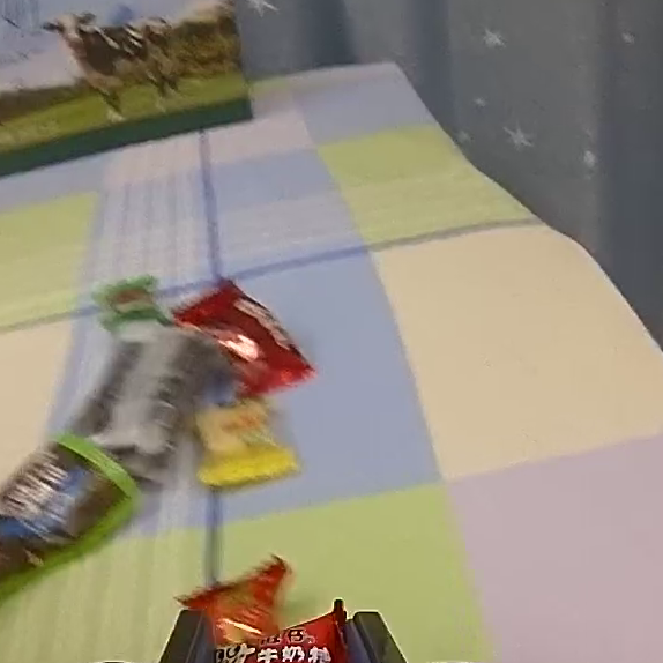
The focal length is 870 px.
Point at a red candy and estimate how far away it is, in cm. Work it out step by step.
Position in the image: (265, 359)
Opposite edges: (203, 296), (285, 386)
Apparent span = sqrt((285 - 203)**2 + (386 - 296)**2) = 122 px
True span ~ 5.0 cm
Distance = focal length * true span / apparent span = 870 * 5.0 / 122 = 35.7 cm
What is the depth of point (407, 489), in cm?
27.6
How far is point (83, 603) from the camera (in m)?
0.26
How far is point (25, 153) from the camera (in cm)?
62.1
